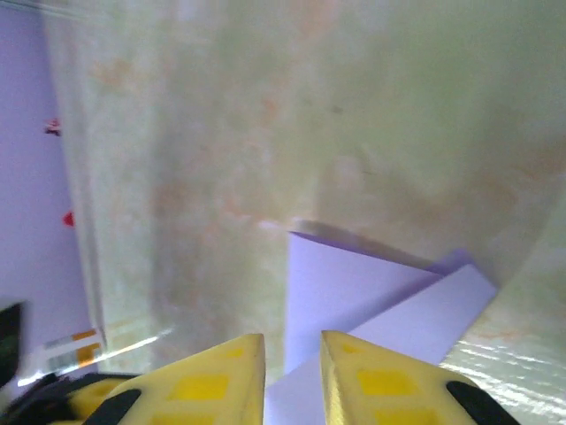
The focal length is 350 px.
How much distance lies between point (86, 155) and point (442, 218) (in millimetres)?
480

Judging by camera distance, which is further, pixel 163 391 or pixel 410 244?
pixel 410 244

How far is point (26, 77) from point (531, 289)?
0.787m

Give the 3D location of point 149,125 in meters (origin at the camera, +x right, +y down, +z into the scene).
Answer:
(-0.112, -0.072, 0.282)

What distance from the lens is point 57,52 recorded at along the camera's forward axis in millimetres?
519

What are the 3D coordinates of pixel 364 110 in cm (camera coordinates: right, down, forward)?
(2.9, -3.8, 12.6)

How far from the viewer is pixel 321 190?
147mm

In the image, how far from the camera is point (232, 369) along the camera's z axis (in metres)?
0.071

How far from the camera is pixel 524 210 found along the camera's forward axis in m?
0.092

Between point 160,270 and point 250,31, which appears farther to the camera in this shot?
point 160,270

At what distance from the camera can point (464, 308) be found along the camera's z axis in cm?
10.6

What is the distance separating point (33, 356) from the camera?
470 mm

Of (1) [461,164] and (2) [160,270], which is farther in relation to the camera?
(2) [160,270]

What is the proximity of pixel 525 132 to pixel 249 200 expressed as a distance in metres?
0.129

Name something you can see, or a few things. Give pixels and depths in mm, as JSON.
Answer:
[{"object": "folded paper", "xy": [354, 292], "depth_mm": 141}]

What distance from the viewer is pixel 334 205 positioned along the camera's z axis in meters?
0.143

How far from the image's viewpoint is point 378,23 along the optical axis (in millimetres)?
118

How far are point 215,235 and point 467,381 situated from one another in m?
0.176
